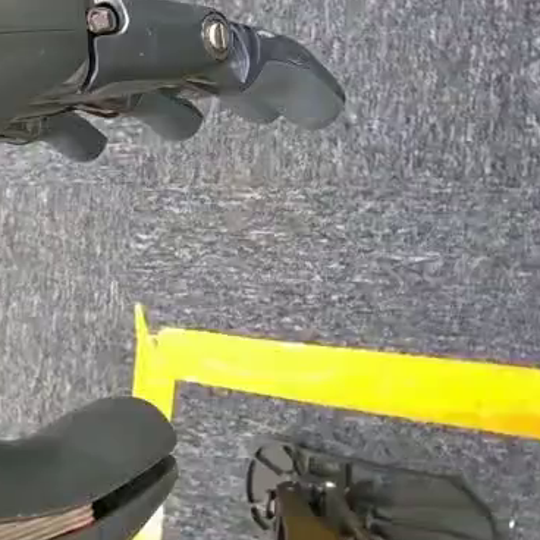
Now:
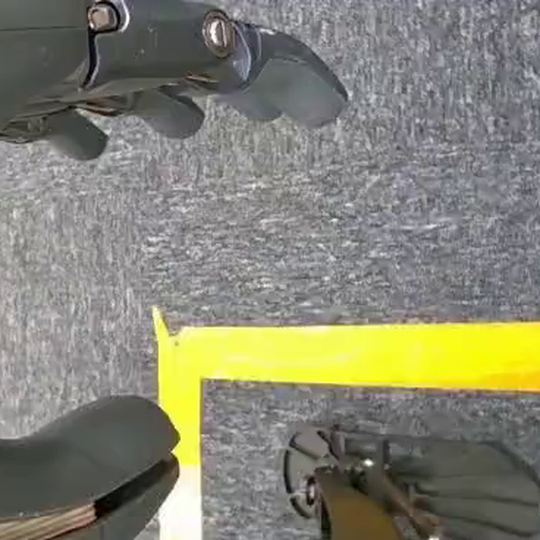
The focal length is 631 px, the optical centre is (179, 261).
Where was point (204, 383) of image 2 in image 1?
[179, 385]
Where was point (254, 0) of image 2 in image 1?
[269, 9]
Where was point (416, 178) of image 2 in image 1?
[408, 209]
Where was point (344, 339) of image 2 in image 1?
[320, 359]
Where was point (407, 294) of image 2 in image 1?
[387, 322]
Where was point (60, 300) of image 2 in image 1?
[45, 284]
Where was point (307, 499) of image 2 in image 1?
[266, 513]
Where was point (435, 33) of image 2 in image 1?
[444, 67]
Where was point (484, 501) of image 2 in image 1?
[438, 533]
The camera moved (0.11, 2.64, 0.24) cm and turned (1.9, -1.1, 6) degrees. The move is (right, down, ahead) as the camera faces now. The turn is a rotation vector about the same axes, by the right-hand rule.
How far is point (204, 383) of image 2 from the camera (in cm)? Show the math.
Match in image 1: (179, 385)
Lens distortion: small
With the camera's turn undone = (179, 385) rotated by (-1.9, 1.1, -6) degrees = (205, 406)
Disparity in y = 406 - 383 = 23 px
Pixels from centre = 406 - 261 = 145 px
Depth = (focal length * move down - pixels from centre * move ahead) / disparity = (631 * 2.64 - 145 * 0.24) / 23 = (1665.84 - 34.8) / 23 = 1631.04 / 23 = 70.9 cm
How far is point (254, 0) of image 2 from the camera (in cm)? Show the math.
Match in image 1: (269, 9)
Lens distortion: small
With the camera's turn undone = (269, 9) rotated by (-1.9, 1.1, -6) degrees = (255, 24)
Disparity in y = 24 - 0 = 24 px
Pixels from centre = 24 - 261 = -237 px
Depth = (focal length * move down - pixels from centre * move ahead) / disparity = (631 * 2.64 - (-237) * 0.24) / 24 = (1665.84 - (-56.88)) / 24 = 1722.72 / 24 = 71.8 cm
